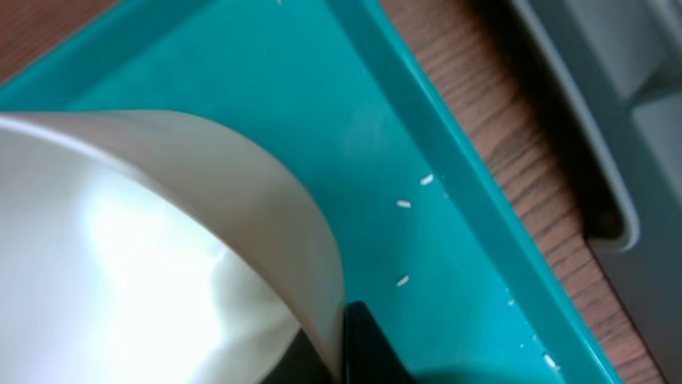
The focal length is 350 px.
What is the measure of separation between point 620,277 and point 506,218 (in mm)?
55

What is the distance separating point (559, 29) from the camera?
0.111m

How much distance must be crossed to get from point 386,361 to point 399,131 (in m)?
0.111

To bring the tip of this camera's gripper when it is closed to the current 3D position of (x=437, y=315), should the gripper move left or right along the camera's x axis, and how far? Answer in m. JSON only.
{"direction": "right", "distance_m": 0.044}

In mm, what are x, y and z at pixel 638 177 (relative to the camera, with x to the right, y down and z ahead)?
(97, -5, 112)

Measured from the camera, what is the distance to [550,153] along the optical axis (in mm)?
152

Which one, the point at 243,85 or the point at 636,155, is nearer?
the point at 636,155

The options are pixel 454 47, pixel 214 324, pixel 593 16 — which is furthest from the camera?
pixel 454 47

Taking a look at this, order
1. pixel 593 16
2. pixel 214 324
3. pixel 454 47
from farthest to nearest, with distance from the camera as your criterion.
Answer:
pixel 454 47, pixel 214 324, pixel 593 16

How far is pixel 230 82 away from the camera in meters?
0.161

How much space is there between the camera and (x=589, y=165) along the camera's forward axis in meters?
0.148

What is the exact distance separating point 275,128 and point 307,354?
0.115 metres

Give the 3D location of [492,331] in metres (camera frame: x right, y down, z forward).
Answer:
(0.067, 0.062, 0.154)

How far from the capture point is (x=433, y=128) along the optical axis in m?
0.146

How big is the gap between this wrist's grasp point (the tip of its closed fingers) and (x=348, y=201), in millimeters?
69

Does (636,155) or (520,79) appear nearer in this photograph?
(636,155)

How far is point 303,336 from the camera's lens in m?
0.070

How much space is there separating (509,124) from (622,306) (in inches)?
3.72

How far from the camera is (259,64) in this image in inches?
6.27

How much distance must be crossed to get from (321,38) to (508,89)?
8.7cm

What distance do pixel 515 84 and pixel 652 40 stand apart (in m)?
0.064

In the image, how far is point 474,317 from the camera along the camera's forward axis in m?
0.154

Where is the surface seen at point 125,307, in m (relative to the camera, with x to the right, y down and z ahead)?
(-0.078, 0.041, 0.123)

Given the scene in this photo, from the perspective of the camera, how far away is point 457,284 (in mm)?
154

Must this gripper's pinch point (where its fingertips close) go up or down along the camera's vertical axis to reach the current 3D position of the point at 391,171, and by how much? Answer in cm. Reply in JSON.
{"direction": "up", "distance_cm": 4.4}

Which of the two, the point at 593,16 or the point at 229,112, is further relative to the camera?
the point at 229,112

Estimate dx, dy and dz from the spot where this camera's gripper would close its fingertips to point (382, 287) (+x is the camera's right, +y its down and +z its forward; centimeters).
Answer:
(1.9, 0.9, 6.2)
